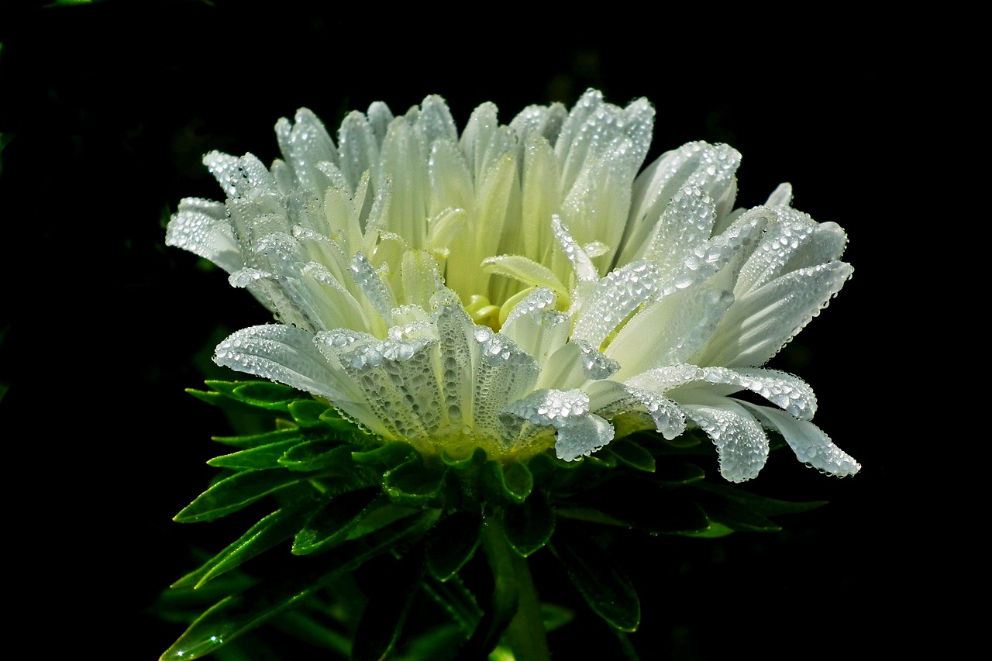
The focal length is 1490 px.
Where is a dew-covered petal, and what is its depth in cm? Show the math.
Location: (773, 315)
Endpoints: (697, 363), (849, 264)
Apparent size = sqrt((849 - 697)**2 + (363 - 264)**2) = 181 px
True size ~ 1.9 cm
Depth = focal length * true size / apparent size = 1490 * 1.9 / 181 = 15.6 cm
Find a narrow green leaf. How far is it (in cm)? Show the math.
Location: (248, 545)
Endpoints: (173, 586), (304, 511)
Apparent size = sqrt((304 - 173)**2 + (586 - 511)**2) = 151 px
True size ~ 1.6 cm
Depth = focal length * true size / apparent size = 1490 * 1.6 / 151 = 15.8 cm
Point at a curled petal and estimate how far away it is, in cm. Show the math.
Location: (807, 442)
Endpoints: (745, 403), (854, 473)
Apparent size = sqrt((854 - 745)**2 + (473 - 403)**2) = 130 px
True size ~ 1.3 cm
Depth = focal length * true size / apparent size = 1490 * 1.3 / 130 = 14.9 cm
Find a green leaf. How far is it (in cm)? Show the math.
Location: (286, 590)
Endpoints: (161, 658), (435, 513)
Apparent size = sqrt((435 - 161)**2 + (658 - 513)**2) = 310 px
True size ~ 3.3 cm
Depth = focal length * true size / apparent size = 1490 * 3.3 / 310 = 15.9 cm
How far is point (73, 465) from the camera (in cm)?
19.0
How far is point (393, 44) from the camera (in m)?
0.207
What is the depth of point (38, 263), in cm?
18.6
